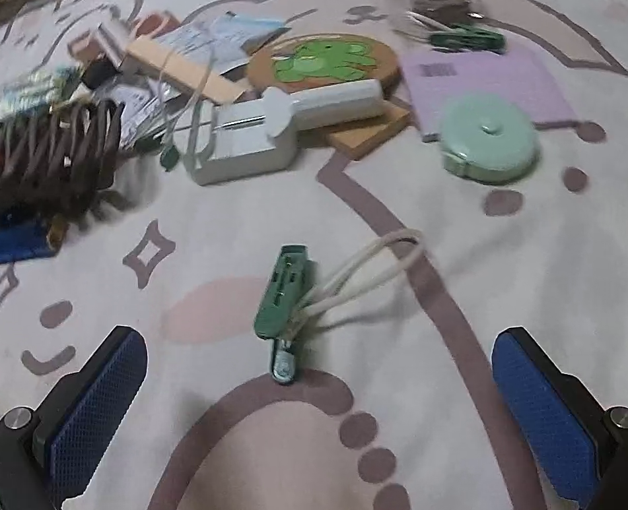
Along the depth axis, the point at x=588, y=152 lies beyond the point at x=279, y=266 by 1 inch.
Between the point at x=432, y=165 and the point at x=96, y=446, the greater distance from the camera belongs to the point at x=432, y=165.
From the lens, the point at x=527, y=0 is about 11 inches away.
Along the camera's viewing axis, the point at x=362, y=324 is 6 inches out.
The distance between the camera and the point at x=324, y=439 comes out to 5 inches.
